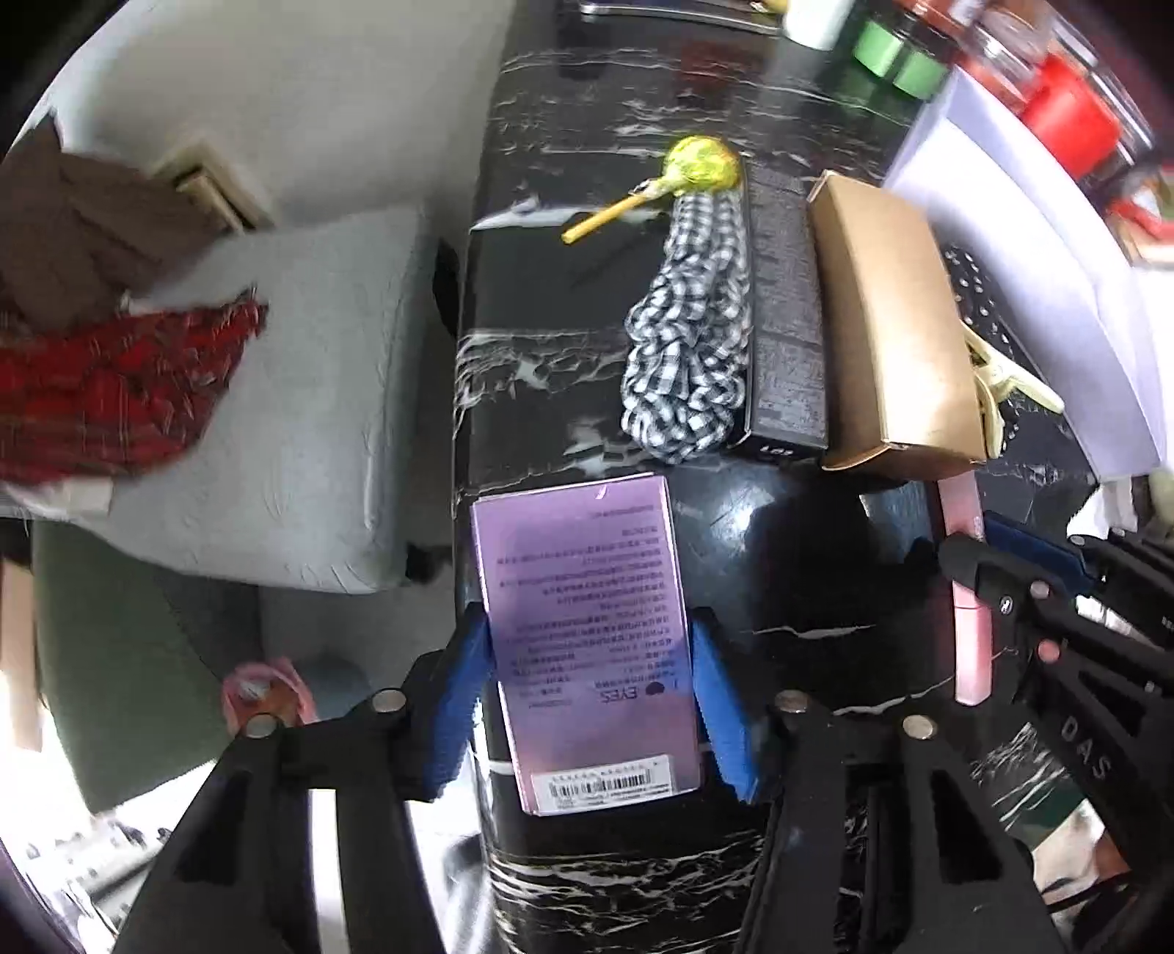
**what's the real distance the black marble table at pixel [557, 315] to the black box at pixel [785, 309]
A. 0.8 centimeters
B. 1.7 centimeters
C. 3.5 centimeters
D. 7.1 centimeters**
D

**How wide is the purple carton, for grasping purposes?
A. 4.9 centimeters
B. 3.5 centimeters**
A

